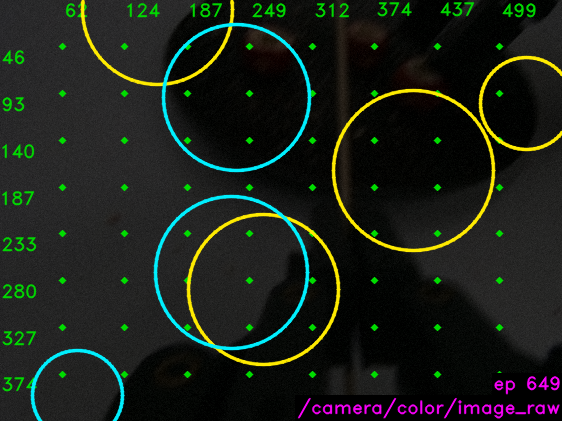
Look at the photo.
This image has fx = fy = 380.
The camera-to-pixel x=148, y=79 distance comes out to 22.8 centimetres.
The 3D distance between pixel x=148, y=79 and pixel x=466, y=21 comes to 17.4 centimetres.
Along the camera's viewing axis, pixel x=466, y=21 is 17.7 centimetres out.
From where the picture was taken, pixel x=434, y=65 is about 18.9 centimetres away.
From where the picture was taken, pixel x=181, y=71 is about 19.9 centimetres away.
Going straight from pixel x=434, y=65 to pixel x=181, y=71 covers 13.0 centimetres.
